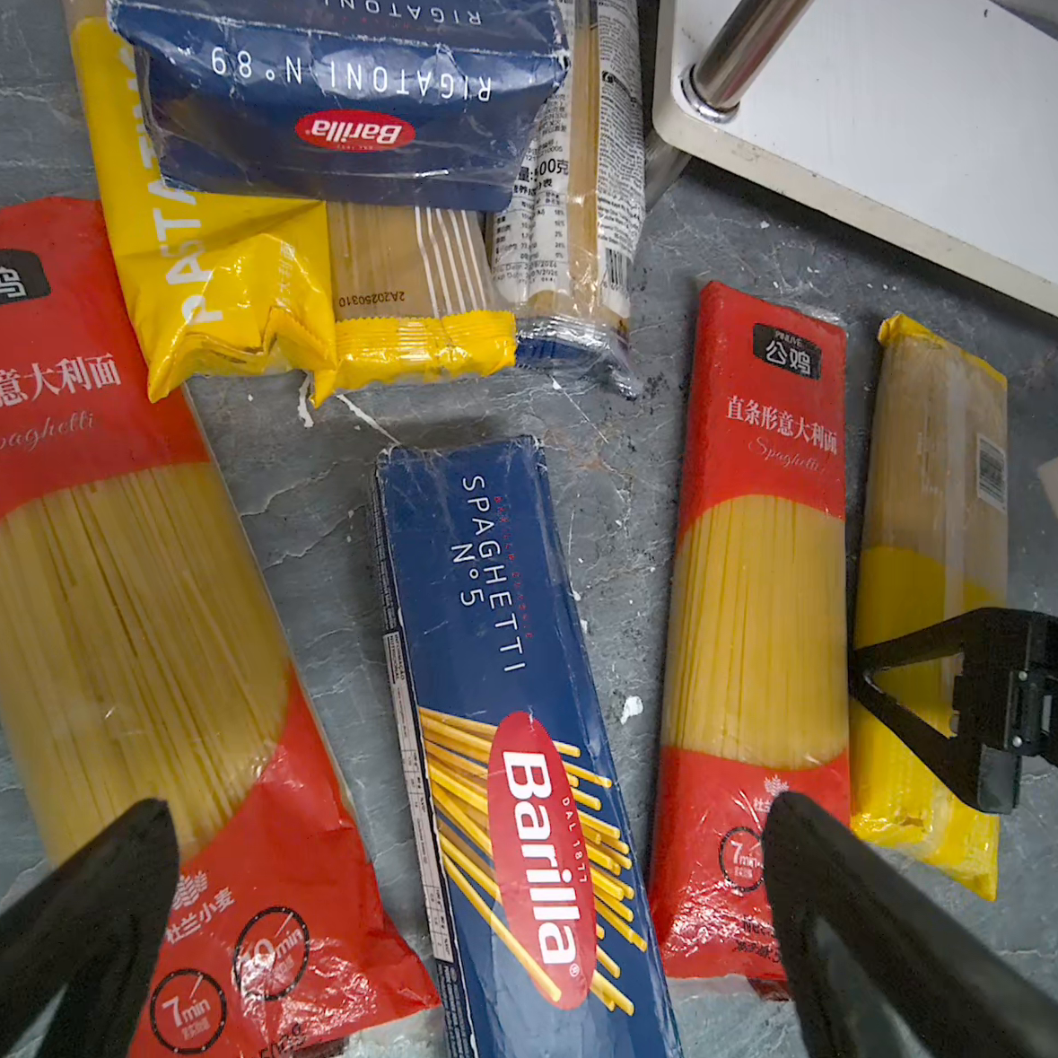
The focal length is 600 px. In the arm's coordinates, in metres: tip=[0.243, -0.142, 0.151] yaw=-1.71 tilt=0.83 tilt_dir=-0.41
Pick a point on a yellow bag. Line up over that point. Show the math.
Yellow bag: pixel (224, 262)
Spot straight below the gripper: (359, 769)
Error right in the picture ≈ -0.060 m
Error up in the picture ≈ 0.155 m
Picture right, in the arm's axes = (cos(yaw), sin(yaw)) = (cos(-1.71), sin(-1.71)) = (-0.139, -0.990)
Picture up, in the arm's axes = (-sin(yaw), cos(yaw)) = (0.990, -0.139)
Move = error right × picture right + error up × picture up = -0.060 × (-0.139, -0.990) + 0.155 × (0.990, -0.139) = (0.162, 0.038) m
Goal = tip + move = (0.243, -0.142) + (0.162, 0.038) = (0.405, -0.104) m
Length of the move = √(0.162² + 0.038²) = 0.166 m
Lined up already (within 0.02 m)? 0.166 ≥ 0.02, so no
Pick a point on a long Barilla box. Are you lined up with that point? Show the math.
Long Barilla box: pixel (536, 901)
Spot straight below the gripper: (359, 769)
Error right in the picture ≈ 0.054 m
Error up in the picture ≈ -0.036 m
Picture right, in the arm's axes = (cos(yaw), sin(yaw)) = (cos(-1.71), sin(-1.71)) = (-0.139, -0.990)
Picture up, in the arm's axes = (-sin(yaw), cos(yaw)) = (0.990, -0.139)
Move = error right × picture right + error up × picture up = 0.054 × (-0.139, -0.990) + (-0.036) × (0.990, -0.139) = (-0.043, -0.048) m
Goal = tip + move = (0.243, -0.142) + (-0.043, -0.048) = (0.200, -0.190) m
Length of the move = √((-0.043)² + (-0.048)²) = 0.064 m
Lined up (within 0.02 m)? 0.064 ≥ 0.02, so no
